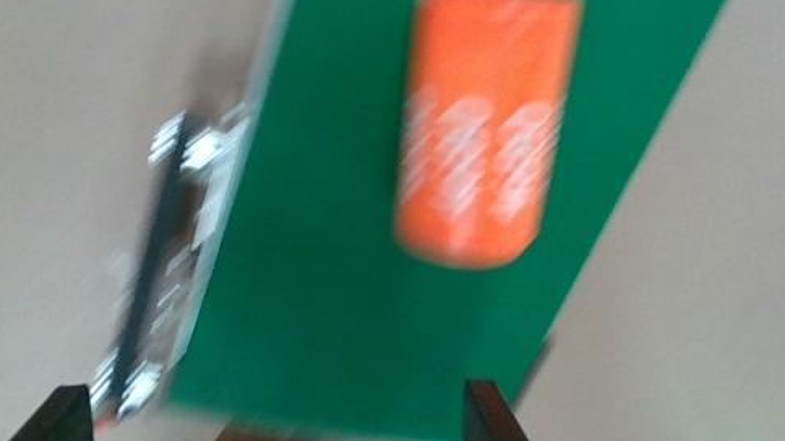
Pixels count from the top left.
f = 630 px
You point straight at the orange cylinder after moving 2.4 inches to the right and 3.7 inches up.
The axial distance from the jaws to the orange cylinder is 1.2 inches.
